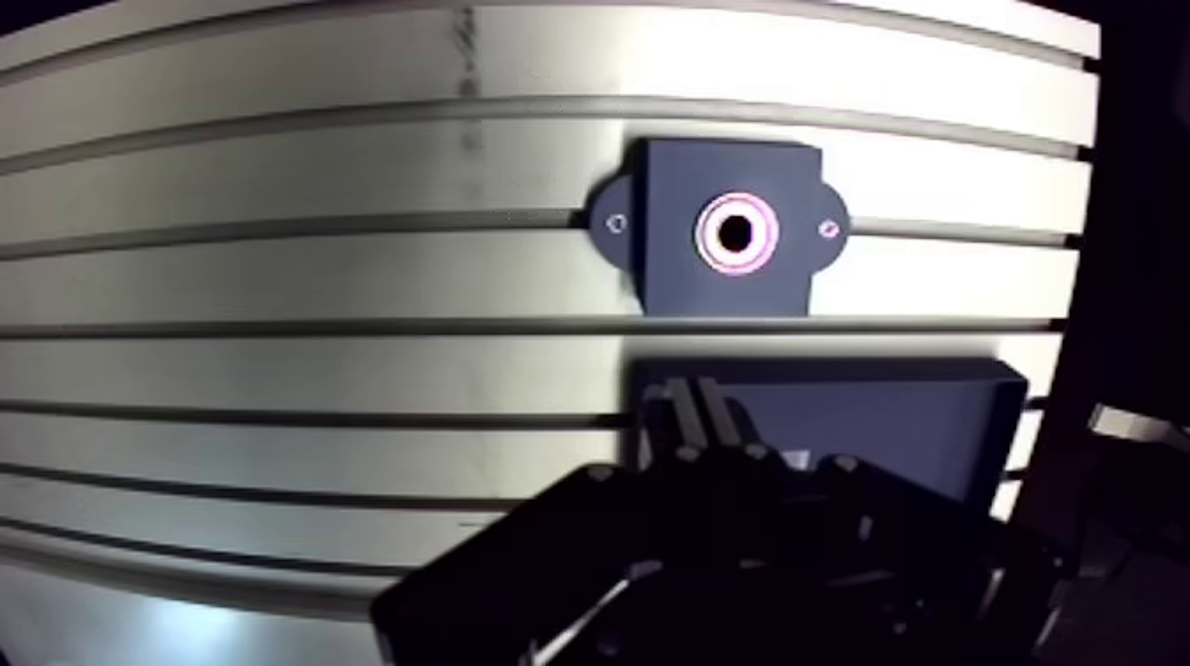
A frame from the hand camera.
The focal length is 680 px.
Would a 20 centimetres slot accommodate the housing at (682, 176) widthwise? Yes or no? Yes
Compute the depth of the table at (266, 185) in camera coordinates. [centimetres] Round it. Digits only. 29
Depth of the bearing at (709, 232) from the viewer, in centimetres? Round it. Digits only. 27
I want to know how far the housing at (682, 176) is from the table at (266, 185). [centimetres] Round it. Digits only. 19
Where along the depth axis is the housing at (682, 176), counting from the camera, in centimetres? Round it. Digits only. 27
